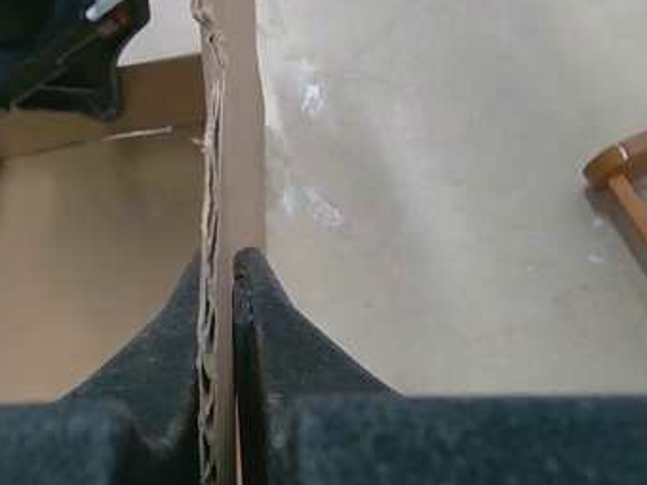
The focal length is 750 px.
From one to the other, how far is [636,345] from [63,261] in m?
0.320

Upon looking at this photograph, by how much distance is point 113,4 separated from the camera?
0.320 metres

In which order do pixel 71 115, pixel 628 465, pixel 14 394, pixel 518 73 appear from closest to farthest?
pixel 628 465 < pixel 14 394 < pixel 71 115 < pixel 518 73

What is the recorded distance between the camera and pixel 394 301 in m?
0.423

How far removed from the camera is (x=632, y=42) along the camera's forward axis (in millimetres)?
478

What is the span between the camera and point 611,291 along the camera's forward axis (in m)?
0.420

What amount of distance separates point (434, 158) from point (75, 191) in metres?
0.222

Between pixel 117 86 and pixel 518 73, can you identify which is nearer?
pixel 117 86

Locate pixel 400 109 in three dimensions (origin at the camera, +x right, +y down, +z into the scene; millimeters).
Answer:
(47, -83, 468)

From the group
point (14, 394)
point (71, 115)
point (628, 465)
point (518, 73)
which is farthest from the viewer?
point (518, 73)

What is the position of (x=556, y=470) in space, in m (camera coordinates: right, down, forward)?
(0.010, 0.010, 0.034)

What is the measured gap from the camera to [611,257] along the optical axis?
0.427 meters

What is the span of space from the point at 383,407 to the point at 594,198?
1.419 ft

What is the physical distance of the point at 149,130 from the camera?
0.463 meters

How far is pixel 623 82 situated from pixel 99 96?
12.31 inches

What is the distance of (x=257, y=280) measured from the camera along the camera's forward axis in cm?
12.2

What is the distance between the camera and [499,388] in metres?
0.403

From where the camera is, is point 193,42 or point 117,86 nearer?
point 117,86

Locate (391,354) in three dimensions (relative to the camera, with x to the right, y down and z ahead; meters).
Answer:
(0.035, 0.059, 0.412)

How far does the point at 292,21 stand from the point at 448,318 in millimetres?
223

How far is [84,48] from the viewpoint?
347mm

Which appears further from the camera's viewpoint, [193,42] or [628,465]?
[193,42]

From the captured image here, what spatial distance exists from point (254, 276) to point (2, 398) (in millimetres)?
337
